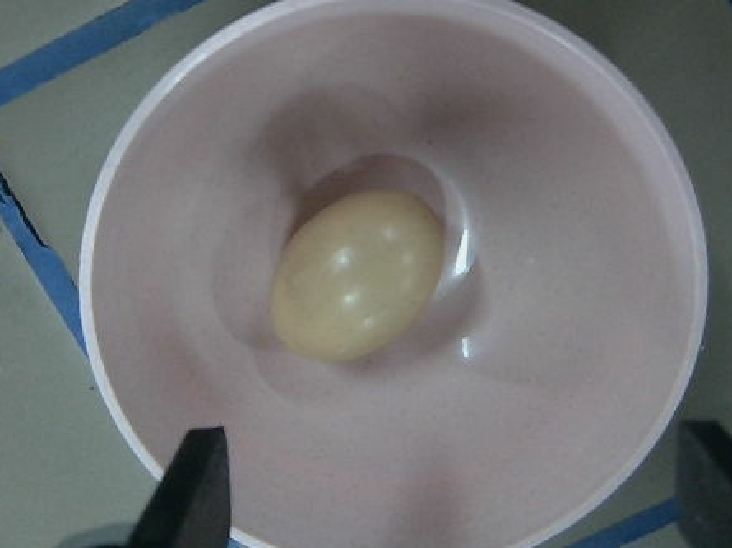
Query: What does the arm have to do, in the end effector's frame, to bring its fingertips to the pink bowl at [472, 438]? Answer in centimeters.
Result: 1.2 centimetres right / 2.6 centimetres down / 6.0 centimetres forward
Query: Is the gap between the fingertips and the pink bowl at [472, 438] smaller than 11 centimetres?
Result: yes
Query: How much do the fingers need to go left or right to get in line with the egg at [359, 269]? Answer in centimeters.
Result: 2.0 centimetres left
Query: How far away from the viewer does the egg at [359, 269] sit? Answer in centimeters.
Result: roughly 21.2 centimetres
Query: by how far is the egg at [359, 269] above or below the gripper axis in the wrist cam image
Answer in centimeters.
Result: 2.5 centimetres up
